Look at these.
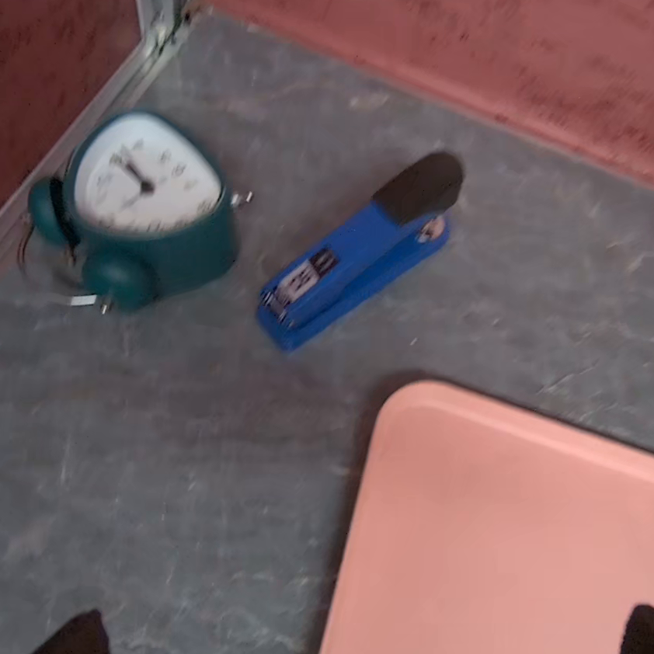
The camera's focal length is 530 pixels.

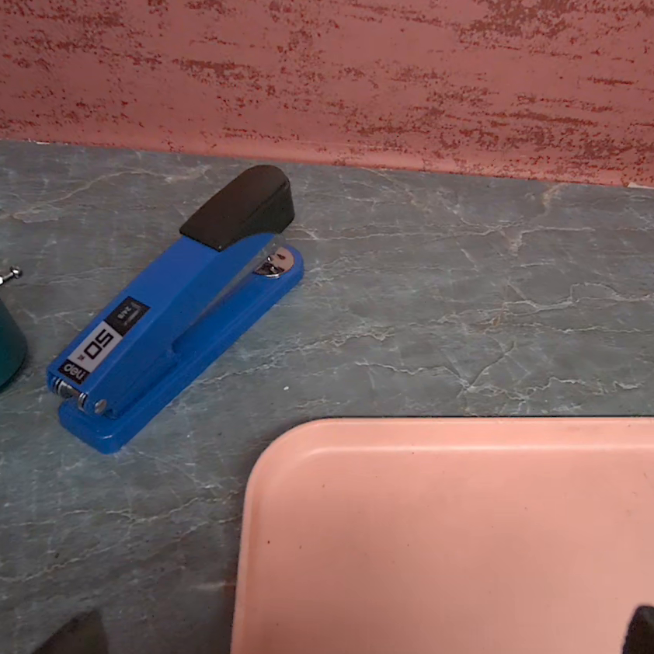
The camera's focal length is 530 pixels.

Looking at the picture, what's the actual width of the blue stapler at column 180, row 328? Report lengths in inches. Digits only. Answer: 2.0
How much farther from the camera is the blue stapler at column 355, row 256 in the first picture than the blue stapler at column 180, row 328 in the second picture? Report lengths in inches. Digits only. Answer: 2.3
